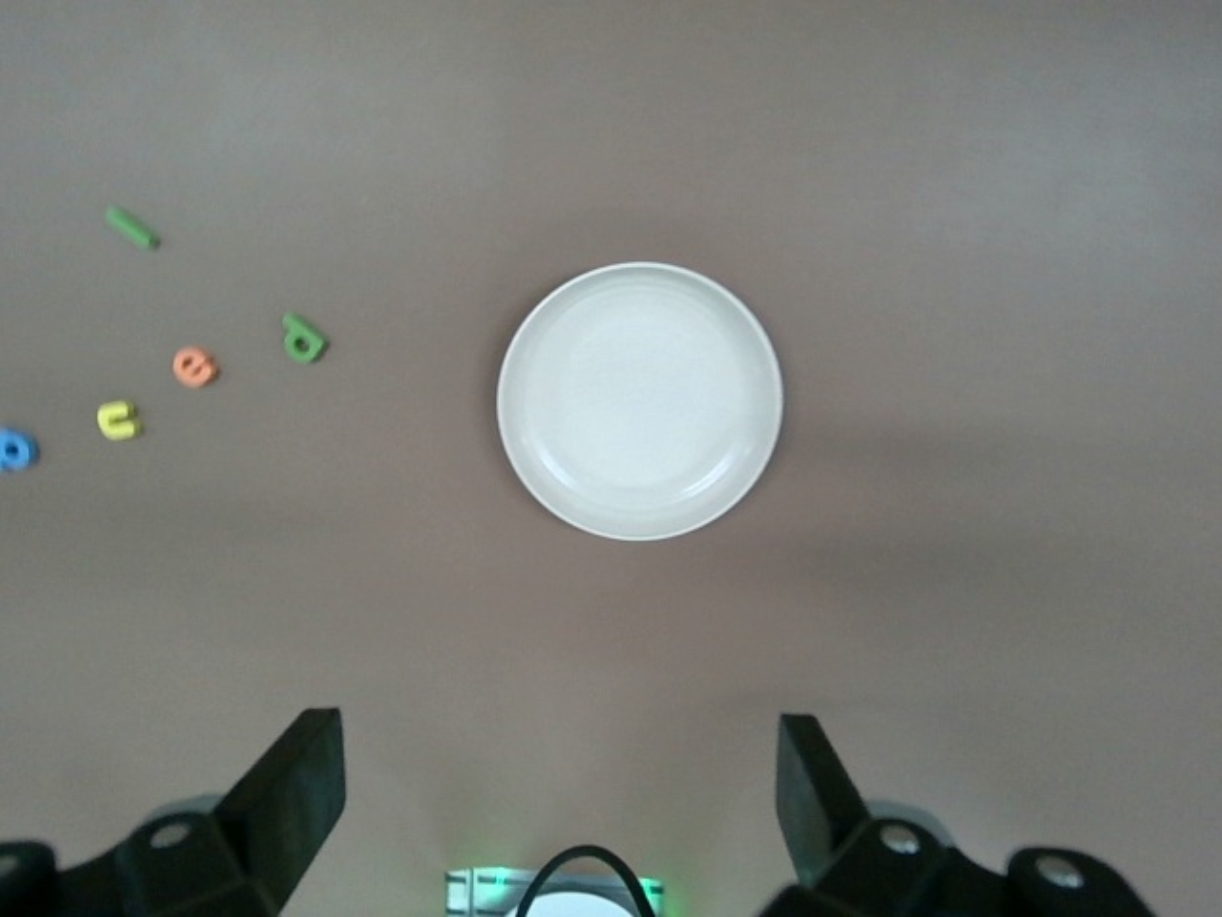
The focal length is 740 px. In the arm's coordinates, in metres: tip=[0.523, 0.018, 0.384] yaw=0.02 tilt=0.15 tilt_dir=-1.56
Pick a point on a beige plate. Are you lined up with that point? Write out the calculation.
Beige plate: pixel (638, 400)
Spot straight below the gripper: (595, 403)
Error right in the picture ≈ 0.031 m
Error up in the picture ≈ 0.001 m
Picture right, in the arm's axes = (cos(yaw), sin(yaw)) = (cos(0.02), sin(0.02)) = (1.000, 0.020)
Picture up, in the arm's axes = (-sin(yaw), cos(yaw)) = (-0.020, 1.000)
Move = error right × picture right + error up × picture up = 0.031 × (1.000, 0.020) + 0.001 × (-0.020, 1.000) = (0.031, 0.002) m
Goal = tip + move = (0.523, 0.018) + (0.031, 0.002) = (0.554, 0.020) m
Length of the move = √(0.031² + 0.002²) = 0.031 m
Lined up (within 0.02 m)? 0.031 ≥ 0.02, so no
